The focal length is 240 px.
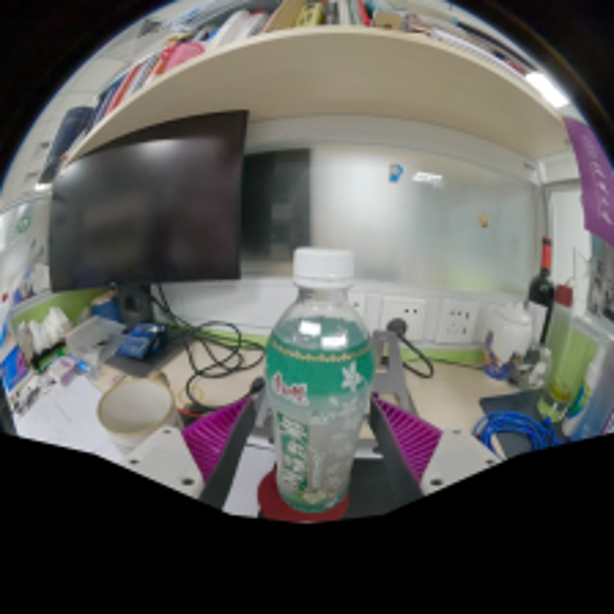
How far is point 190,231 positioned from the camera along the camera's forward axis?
36.5 cm

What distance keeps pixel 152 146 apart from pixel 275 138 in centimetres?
24.4

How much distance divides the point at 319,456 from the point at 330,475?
0.028 meters

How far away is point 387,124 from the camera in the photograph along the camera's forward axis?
32.3 centimetres

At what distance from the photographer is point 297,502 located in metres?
0.142

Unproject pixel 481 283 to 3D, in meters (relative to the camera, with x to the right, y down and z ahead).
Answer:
(0.343, -0.044, 0.382)

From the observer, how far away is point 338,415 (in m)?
0.107

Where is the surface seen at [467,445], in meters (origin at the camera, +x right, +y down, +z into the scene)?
(0.069, 0.060, 0.072)

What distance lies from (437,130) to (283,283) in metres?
0.426

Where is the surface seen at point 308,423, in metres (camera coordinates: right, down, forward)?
(0.000, 0.058, 0.109)

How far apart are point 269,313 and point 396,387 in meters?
0.269

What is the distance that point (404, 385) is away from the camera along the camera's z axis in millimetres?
282

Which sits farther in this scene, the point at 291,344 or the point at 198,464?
the point at 291,344

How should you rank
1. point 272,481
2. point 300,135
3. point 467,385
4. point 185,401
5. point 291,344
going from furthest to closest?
point 300,135, point 467,385, point 185,401, point 272,481, point 291,344

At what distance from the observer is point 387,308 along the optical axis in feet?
1.307

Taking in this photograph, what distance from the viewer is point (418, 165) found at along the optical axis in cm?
34.8

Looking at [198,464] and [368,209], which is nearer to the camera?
[198,464]

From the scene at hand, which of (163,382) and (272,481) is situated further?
(163,382)

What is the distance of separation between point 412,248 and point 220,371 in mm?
405

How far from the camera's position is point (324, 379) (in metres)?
0.102

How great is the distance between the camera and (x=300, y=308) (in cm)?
11.5

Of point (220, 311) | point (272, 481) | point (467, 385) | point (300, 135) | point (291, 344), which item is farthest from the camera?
point (220, 311)

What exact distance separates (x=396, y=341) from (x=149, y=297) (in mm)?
503
